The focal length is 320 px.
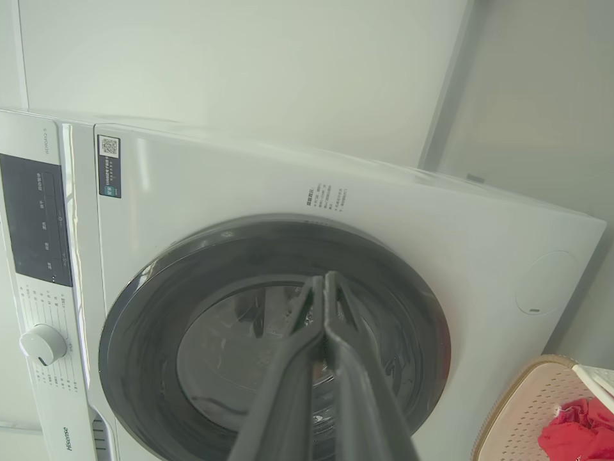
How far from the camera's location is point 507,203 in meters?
0.369

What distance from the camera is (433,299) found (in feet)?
1.240

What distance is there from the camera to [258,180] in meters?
0.358

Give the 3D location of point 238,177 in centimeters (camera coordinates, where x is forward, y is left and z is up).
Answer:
(35.7, 7.5, 5.8)

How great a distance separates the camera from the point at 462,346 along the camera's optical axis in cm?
42.9

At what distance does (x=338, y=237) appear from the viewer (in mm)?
347

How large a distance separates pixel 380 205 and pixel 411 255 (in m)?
0.077

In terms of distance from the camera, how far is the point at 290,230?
0.345 meters

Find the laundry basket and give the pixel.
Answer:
(521, 410)

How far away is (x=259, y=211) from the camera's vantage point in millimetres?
369

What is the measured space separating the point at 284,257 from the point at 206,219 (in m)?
0.100

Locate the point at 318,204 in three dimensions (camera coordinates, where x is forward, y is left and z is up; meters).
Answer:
(0.366, -0.013, 0.030)

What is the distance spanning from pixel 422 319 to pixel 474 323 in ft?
0.334

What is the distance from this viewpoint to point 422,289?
0.369 metres

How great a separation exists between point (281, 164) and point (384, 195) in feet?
0.401
